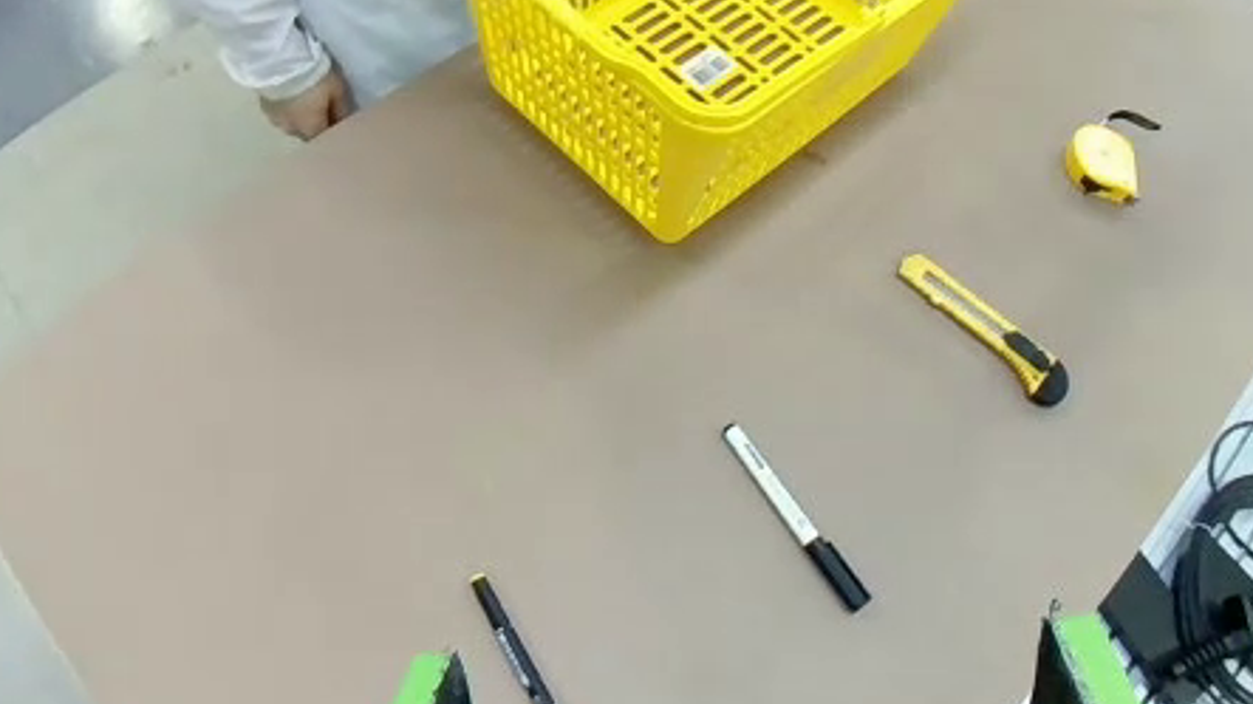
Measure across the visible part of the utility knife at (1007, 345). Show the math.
Real size ≈ 14.8 cm
Edge pixels: (911, 254), (1063, 398)
Size in pixels = √((1063 − 911)² + (398 − 254)²) = 209 px
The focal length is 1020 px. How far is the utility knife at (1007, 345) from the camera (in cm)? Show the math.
Depth = focal length × real size ÷ size in pixels = 1020 × 14.8 ÷ 209 = 72.2 cm
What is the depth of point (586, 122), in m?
0.621
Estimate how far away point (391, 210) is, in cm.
66.1
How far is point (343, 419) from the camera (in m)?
0.599
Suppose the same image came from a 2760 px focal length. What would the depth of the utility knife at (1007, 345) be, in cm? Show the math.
Depth = focal length × real size ÷ size in pixels = 2760 × 14.8 ÷ 209 = 195.4 cm
